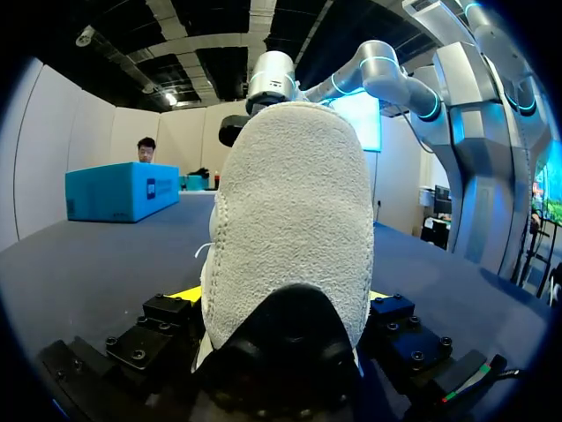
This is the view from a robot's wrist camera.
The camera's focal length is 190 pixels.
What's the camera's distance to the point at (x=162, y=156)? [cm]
About 230.2 cm
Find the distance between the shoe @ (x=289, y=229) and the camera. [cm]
About 5.7 cm
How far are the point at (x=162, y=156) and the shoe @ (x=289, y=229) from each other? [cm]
About 297.3 cm
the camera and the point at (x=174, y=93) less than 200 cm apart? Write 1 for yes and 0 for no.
0
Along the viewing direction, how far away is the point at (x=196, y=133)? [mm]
About 2265 mm
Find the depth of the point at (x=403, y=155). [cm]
About 222.3 cm
